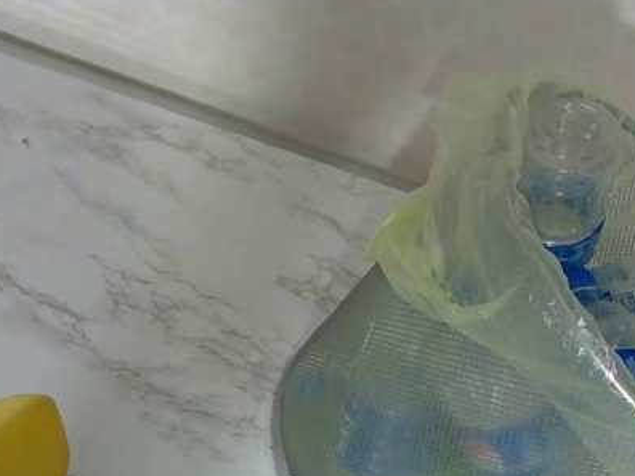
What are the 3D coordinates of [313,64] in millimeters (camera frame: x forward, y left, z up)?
(619, 3, 171)

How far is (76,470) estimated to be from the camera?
0.39 meters

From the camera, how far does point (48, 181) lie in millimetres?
495

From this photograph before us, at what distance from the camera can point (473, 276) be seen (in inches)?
10.83

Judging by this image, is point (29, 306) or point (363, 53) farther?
point (363, 53)

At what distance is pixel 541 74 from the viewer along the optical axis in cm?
35.5

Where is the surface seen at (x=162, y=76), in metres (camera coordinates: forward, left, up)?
(0.618, 0.150, 0.158)

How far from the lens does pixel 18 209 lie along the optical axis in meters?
0.47

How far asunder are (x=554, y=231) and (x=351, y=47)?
0.30m

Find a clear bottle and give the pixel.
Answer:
[562, 175]

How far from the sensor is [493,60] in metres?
0.63

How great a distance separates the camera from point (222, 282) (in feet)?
1.71

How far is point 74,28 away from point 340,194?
0.30m

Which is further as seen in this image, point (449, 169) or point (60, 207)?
point (60, 207)

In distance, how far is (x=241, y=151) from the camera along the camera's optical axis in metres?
0.62

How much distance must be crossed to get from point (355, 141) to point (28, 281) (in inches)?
15.31

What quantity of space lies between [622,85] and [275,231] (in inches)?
16.26

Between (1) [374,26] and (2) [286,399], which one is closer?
(2) [286,399]
